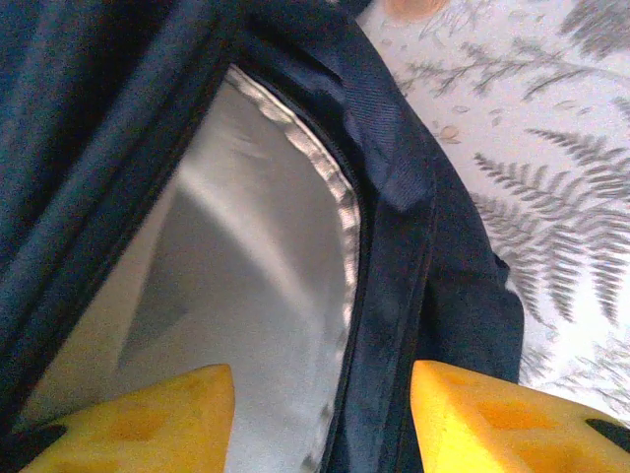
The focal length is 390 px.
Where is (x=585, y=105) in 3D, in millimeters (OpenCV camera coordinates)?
(137, -67, 194)

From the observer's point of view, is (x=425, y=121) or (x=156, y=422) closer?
(x=156, y=422)

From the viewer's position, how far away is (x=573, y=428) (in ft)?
0.198

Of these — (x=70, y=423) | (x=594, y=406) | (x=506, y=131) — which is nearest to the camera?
(x=70, y=423)

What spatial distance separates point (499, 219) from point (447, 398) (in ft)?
0.474

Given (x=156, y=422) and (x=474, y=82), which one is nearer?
(x=156, y=422)

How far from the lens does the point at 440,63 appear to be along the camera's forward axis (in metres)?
0.217

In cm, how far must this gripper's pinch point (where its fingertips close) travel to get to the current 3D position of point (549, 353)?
13.6

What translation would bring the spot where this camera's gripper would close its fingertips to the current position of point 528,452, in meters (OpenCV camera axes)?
(0.031, -0.003, -0.036)

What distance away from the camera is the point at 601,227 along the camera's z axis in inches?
7.15

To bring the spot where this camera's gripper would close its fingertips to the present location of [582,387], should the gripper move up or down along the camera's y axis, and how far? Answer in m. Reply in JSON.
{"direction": "down", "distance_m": 0.033}

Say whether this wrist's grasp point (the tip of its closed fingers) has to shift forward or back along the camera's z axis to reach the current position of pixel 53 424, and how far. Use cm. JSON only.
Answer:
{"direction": "back", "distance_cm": 2.9}

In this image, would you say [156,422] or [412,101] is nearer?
[156,422]

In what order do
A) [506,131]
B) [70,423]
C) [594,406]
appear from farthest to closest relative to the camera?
[506,131]
[594,406]
[70,423]

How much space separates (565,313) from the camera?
0.178 metres

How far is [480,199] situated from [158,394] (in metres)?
0.175

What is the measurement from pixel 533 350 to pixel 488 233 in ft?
0.192

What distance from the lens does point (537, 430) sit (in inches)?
2.48

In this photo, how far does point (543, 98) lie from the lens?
0.656 feet

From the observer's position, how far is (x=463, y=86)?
0.211 meters

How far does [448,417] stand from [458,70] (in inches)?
7.82

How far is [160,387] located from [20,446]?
2.3 centimetres

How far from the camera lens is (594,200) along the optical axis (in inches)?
7.27

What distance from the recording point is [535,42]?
20.7 centimetres

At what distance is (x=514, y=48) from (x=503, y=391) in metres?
0.203

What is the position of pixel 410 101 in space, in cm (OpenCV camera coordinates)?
(5.3, -7.6, 21.6)

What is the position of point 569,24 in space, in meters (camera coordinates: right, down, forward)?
(0.135, -0.114, 0.204)
